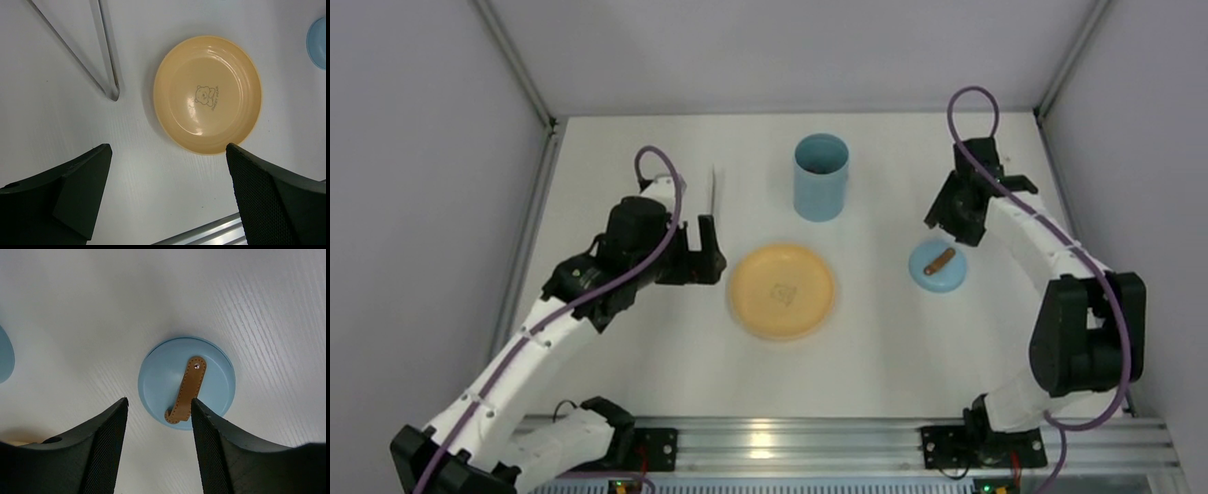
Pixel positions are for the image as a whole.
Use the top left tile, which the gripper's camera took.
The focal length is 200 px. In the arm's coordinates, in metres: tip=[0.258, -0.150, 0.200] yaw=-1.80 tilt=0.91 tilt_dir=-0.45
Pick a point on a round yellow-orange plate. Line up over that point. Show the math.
Round yellow-orange plate: pixel (207, 95)
Spot straight below the gripper: (138, 135)
Gap right in the image ~ 0.122 m
Gap up in the image ~ 0.068 m
Image right, in the arm's axes = (cos(yaw), sin(yaw)) = (cos(-1.80), sin(-1.80)) = (-0.227, -0.974)
Image up, in the arm's axes = (-sin(yaw), cos(yaw)) = (0.974, -0.227)
Move = gap right * image right + gap up * image up = 0.122 * (-0.227, -0.974) + 0.068 * (0.974, -0.227) = (0.039, -0.134) m
New position = tip + move = (0.258, -0.150) + (0.039, -0.134) = (0.297, -0.284) m
Length of the move = sqrt(0.039**2 + (-0.134)**2) = 0.140 m
Lined up before the move (within 0.02 m)? 0.140 >= 0.02, so no
